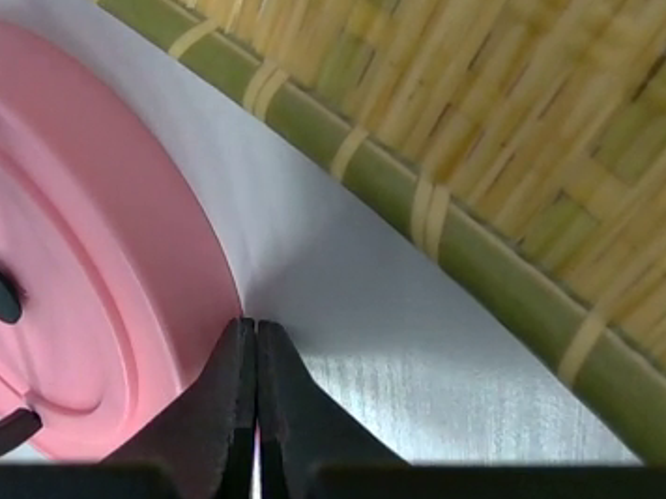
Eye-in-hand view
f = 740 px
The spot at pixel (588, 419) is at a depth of 115 mm.
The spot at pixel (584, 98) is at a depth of 81 mm.
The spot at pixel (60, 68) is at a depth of 133 mm.
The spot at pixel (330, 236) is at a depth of 124 mm.
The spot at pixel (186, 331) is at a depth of 137 mm.
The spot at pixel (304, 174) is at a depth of 120 mm.
